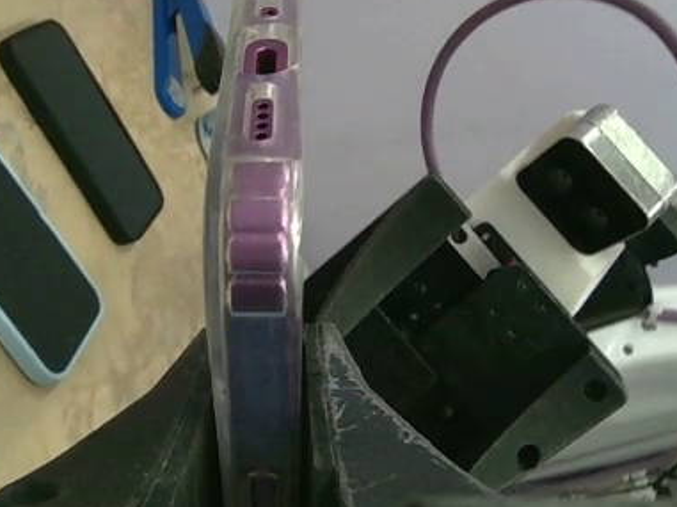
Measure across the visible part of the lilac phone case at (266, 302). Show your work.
Real size ≈ 1.1 cm
Opposite edges: (209, 303), (301, 302)
Size in the image = √((301 − 209)² + (303 − 302)²) = 92 px
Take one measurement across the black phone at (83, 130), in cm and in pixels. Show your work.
Real size ≈ 14.9 cm
Opposite edges: (23, 31), (145, 232)
Size in the image = √((145 − 23)² + (232 − 31)²) = 235 px
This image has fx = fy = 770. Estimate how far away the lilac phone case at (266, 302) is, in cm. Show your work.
Depth = focal length × real size ÷ size in the image = 770 × 1.1 ÷ 92 = 9.2 cm
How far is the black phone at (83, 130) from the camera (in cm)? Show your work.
Depth = focal length × real size ÷ size in the image = 770 × 14.9 ÷ 235 = 48.8 cm
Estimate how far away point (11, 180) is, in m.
0.410
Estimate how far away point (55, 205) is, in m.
0.458
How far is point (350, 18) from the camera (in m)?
0.749
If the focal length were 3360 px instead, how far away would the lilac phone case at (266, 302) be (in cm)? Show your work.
Depth = focal length × real size ÷ size in the image = 3360 × 1.1 ÷ 92 = 40.2 cm
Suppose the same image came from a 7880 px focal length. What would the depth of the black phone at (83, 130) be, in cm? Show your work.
Depth = focal length × real size ÷ size in the image = 7880 × 14.9 ÷ 235 = 499.6 cm
